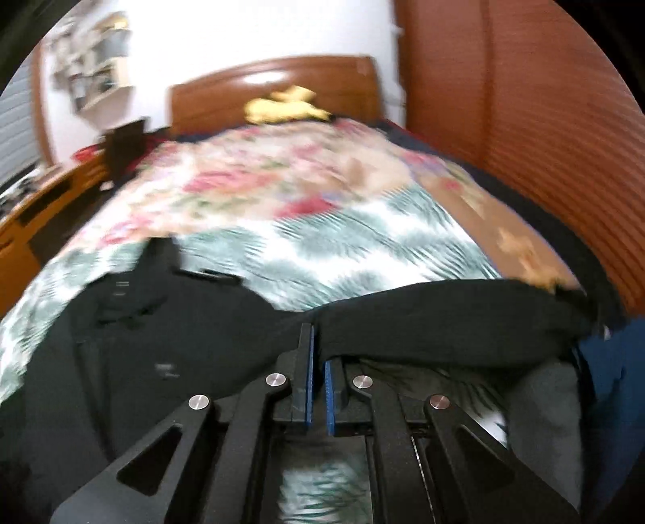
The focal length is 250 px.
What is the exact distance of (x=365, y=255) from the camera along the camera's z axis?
349 millimetres

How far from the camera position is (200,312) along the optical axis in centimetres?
27.4

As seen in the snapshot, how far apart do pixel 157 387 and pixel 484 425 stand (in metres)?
0.32

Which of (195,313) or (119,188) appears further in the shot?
(119,188)

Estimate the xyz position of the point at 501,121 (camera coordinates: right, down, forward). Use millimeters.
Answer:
(541, -426, 468)

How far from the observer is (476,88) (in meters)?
0.52

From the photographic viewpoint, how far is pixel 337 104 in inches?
53.01

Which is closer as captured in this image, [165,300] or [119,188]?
[165,300]

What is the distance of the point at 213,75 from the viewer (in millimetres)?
1216

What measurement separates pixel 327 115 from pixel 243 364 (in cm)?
141.2

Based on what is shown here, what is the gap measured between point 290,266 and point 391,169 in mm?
363

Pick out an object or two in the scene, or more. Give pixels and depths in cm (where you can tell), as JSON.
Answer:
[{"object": "yellow plush toy", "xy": [286, 106], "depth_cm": 123.4}, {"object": "white wall shelves", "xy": [97, 65]}]

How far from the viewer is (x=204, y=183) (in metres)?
0.74

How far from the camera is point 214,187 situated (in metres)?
0.69

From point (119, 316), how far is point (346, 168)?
62.3cm

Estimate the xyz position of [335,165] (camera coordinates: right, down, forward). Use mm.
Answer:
(58, -303, 687)

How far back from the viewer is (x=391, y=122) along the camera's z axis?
4.063ft

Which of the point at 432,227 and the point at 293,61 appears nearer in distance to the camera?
the point at 432,227
